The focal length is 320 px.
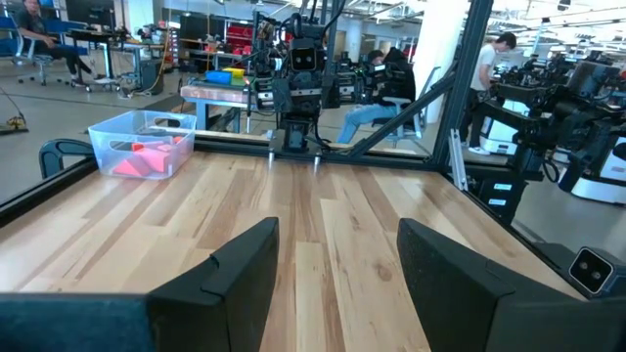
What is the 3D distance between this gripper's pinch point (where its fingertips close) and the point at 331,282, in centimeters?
27.7

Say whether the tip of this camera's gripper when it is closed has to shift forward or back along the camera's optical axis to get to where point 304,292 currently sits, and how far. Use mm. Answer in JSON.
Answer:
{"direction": "forward", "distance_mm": 236}

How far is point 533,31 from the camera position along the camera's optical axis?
3.749m

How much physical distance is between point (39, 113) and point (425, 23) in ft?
14.031

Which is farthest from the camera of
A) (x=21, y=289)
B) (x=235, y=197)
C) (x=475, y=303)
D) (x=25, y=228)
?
(x=235, y=197)

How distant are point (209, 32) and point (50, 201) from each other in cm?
397.2

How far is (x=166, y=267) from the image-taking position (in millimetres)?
356

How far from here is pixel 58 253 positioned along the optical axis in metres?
0.355

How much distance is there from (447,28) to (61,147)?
11.674 ft

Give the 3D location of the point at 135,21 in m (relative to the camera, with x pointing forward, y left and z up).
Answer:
(3.915, 2.244, 1.974)

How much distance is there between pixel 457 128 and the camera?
0.745 m

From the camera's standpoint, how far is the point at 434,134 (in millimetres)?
825

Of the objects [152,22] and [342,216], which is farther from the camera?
[152,22]

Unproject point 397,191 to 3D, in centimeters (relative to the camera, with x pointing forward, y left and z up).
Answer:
(65.0, -16.9, -2.5)

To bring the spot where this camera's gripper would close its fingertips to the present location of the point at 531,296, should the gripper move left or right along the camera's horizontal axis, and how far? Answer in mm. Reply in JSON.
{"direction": "right", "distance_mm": 31}

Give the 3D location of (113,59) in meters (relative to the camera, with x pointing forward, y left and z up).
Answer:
(4.140, 2.657, 1.583)

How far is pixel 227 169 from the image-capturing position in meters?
0.650

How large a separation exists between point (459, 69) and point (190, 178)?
0.611m

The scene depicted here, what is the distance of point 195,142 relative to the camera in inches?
29.15

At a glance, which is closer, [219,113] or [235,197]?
[235,197]

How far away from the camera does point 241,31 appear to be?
3841 millimetres

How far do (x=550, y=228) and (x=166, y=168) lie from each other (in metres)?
2.998

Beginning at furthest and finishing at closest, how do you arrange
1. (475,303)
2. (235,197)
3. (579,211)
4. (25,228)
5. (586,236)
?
(579,211) → (586,236) → (235,197) → (25,228) → (475,303)

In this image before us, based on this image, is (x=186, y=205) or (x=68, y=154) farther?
(x=68, y=154)

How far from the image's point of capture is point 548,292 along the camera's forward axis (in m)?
0.062

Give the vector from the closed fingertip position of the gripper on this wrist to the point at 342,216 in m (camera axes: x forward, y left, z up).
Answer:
(0.412, -0.035, -0.043)

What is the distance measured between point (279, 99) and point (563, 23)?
4483mm
